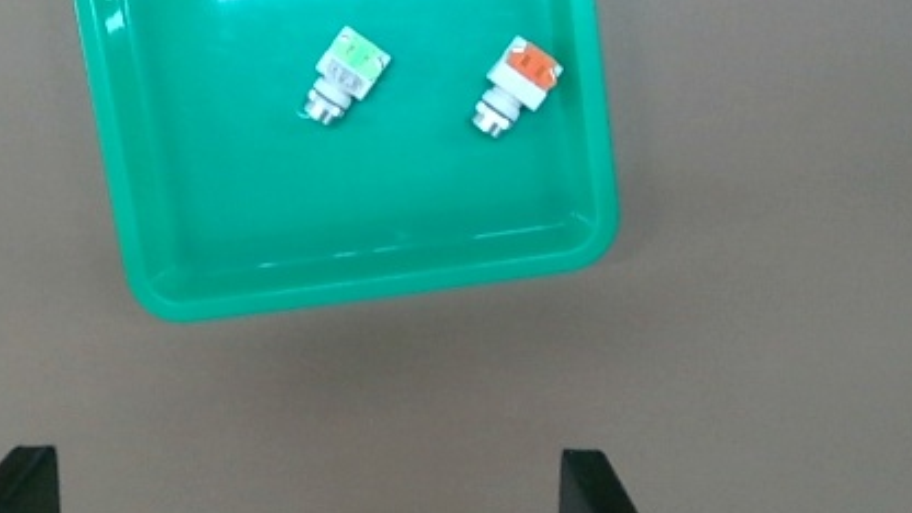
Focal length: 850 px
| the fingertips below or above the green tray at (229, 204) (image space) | below |
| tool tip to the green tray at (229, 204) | 0.45 meters |
